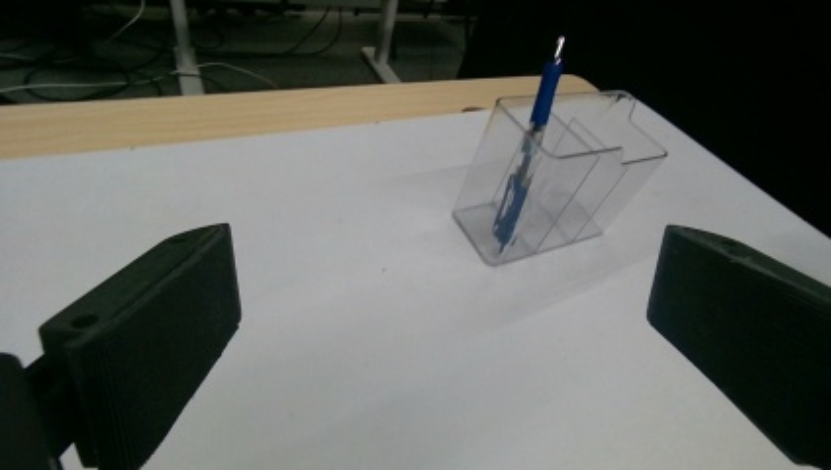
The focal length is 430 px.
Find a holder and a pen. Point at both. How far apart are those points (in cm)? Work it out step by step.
Holder: pixel (559, 177), depth ≈ 25.1 cm
Pen: pixel (526, 163), depth ≈ 25.1 cm
Gap in the image plane ≈ 2.1 cm
Depth gap = 25.1 − 25.1 = 0.0 cm
Distance = √(gap in the image plane² + depth gap²) = √(2.1² + 0.0²) = 2.1 cm
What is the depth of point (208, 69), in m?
1.552
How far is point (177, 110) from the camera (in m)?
0.385
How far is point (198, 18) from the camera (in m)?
1.777
